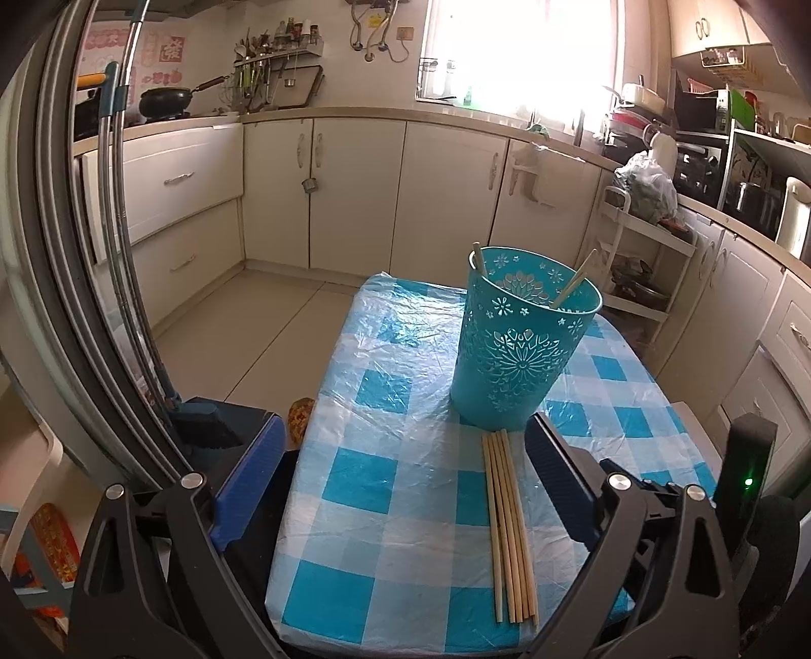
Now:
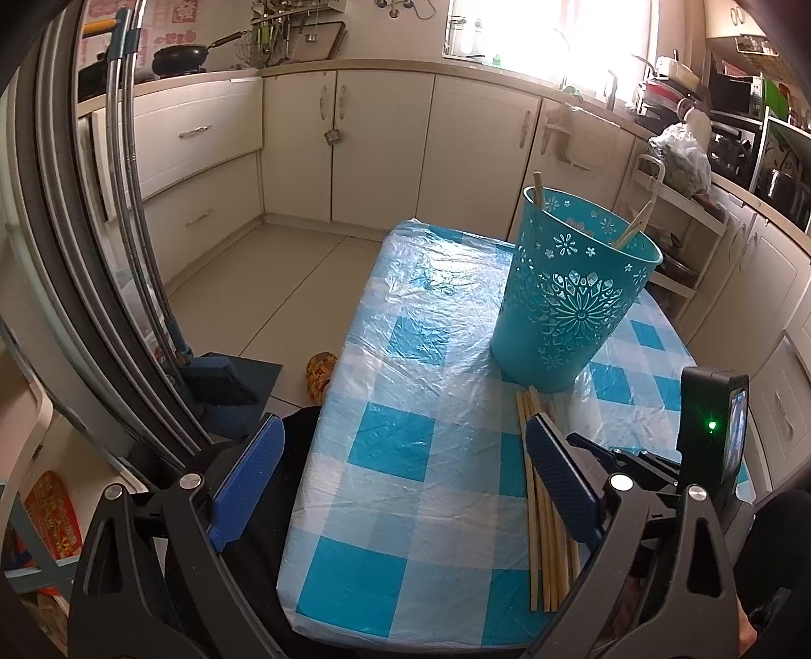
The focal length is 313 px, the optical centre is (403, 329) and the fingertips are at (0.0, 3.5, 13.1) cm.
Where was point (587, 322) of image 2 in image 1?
[529, 370]
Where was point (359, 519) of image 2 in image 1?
[332, 546]
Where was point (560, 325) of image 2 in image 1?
[505, 374]
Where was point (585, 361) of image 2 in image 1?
[536, 402]
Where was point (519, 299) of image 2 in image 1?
[469, 353]
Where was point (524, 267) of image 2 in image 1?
[471, 326]
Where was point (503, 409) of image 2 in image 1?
[461, 450]
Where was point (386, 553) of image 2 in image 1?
[357, 574]
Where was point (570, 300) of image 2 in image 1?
[511, 353]
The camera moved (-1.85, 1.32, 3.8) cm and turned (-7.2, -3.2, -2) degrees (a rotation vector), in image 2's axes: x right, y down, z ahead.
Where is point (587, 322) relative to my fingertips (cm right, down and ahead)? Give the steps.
Same point in image 1: (529, 370)
Lens distortion: too large to triangulate
Estimated depth ≈ 20.5 cm
Right of the camera ≈ 13.8 cm
Down from the camera ≈ -0.6 cm
Offset = (right, down, depth) − fingertips = (13.8, -0.6, 20.5) − (0.0, 3.5, 13.1) = (13.8, -4.1, 7.4) cm
Between the fingers? no
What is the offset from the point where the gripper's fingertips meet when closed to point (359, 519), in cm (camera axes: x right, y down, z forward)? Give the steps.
Same point in image 1: (332, 546)
Lens distortion: too large to triangulate
Estimated depth ≈ 17.1 cm
Right of the camera ≈ -2.8 cm
Down from the camera ≈ 12.1 cm
Offset = (right, down, depth) − fingertips = (-2.8, 12.1, 17.1) − (0.0, 3.5, 13.1) = (-2.8, 8.6, 4.0) cm
Between the fingers? no
